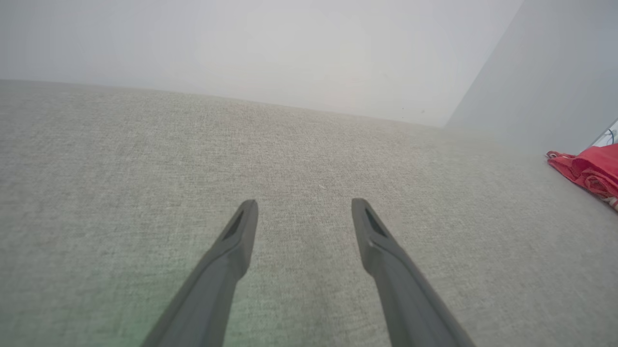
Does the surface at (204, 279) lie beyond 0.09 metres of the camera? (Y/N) N
